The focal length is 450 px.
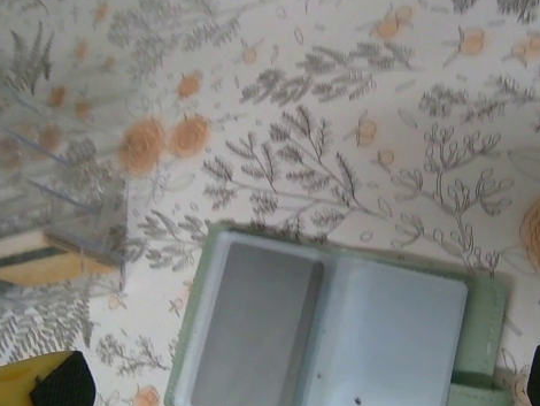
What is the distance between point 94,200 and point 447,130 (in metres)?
0.240

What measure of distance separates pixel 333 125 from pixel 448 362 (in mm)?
132

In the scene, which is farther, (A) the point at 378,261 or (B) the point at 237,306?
(B) the point at 237,306

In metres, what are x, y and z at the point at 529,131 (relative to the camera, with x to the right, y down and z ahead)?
(0.118, -0.032, 0.194)

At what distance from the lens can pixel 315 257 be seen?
8.64 inches

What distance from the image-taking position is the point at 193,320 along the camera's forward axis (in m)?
0.247

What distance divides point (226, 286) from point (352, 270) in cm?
6.8

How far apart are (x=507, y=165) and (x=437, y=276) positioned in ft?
0.198

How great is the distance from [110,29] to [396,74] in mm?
246

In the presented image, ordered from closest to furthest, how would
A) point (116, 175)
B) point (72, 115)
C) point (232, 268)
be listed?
point (232, 268) < point (116, 175) < point (72, 115)

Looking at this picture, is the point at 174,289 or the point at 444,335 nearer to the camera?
the point at 444,335

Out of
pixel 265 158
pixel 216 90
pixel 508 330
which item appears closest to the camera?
pixel 508 330

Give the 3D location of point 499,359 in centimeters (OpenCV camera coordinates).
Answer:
(9.6, 6.5, 18.0)

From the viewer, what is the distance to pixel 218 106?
11.40 inches

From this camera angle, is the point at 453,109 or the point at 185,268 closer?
the point at 453,109

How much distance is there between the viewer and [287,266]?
0.737 feet

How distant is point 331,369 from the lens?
0.204 m

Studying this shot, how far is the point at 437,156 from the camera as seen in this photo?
0.212m

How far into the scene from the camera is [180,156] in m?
0.295

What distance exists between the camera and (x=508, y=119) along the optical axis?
0.200 metres

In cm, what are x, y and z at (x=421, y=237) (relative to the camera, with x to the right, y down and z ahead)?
(7.1, 1.6, 20.7)

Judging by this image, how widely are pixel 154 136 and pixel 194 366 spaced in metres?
0.155

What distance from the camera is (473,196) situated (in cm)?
19.9
